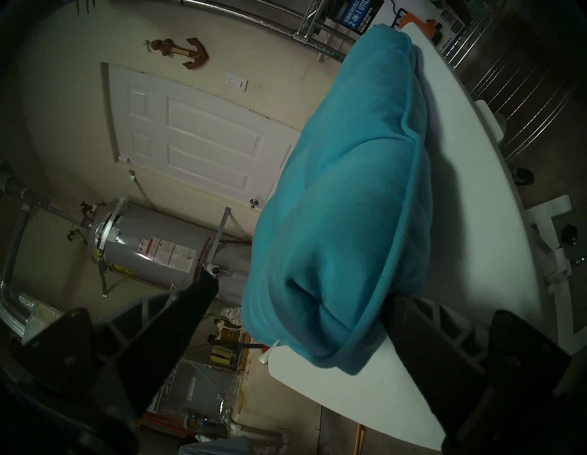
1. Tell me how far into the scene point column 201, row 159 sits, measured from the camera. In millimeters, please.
1567 millimeters.
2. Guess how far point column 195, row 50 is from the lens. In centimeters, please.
96.3 centimeters.
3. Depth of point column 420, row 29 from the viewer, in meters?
0.318 meters.
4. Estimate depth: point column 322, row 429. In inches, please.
51.0 inches.
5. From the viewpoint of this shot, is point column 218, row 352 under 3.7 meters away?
Yes.
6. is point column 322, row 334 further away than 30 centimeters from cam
No.
